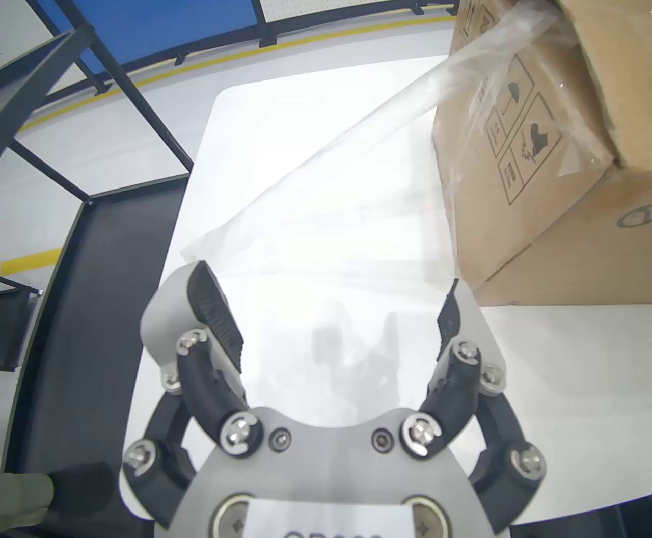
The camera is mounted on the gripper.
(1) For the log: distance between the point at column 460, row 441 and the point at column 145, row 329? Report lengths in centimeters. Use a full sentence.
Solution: The estimated distance from the point at column 145, row 329 to the point at column 460, row 441 is 21.7 cm.
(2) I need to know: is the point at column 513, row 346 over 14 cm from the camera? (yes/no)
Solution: yes
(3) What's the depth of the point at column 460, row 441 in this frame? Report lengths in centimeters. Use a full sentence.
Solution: The point at column 460, row 441 sits 17.6 cm from the camera.
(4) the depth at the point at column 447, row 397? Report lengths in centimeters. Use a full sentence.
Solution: The picture puts the point at column 447, row 397 at a depth of 6.8 cm.
